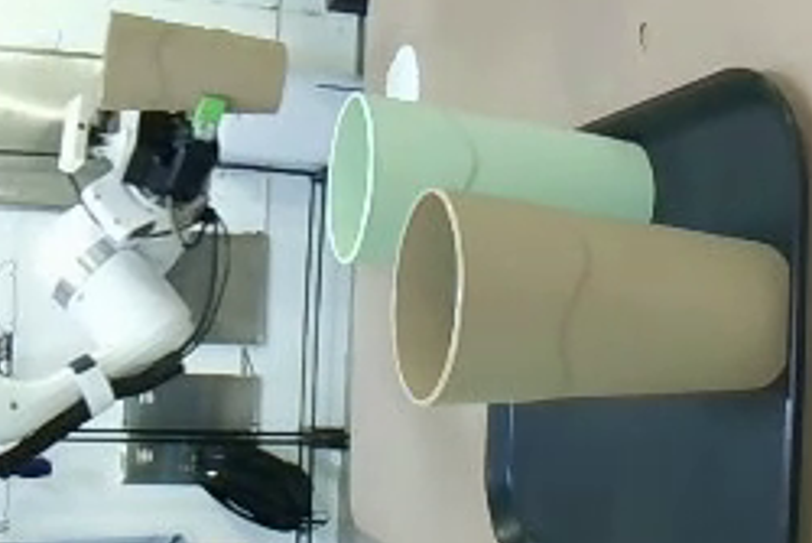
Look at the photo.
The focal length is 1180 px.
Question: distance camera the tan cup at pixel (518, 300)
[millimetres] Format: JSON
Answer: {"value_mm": 431}

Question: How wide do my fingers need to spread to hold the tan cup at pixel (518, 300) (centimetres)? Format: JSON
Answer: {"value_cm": 6.9}

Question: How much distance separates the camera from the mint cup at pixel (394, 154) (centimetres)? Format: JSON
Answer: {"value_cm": 54.4}

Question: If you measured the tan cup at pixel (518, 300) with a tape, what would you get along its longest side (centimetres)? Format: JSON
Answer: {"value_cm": 16.6}

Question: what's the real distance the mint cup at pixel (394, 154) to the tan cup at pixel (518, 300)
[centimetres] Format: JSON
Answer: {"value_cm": 14.6}

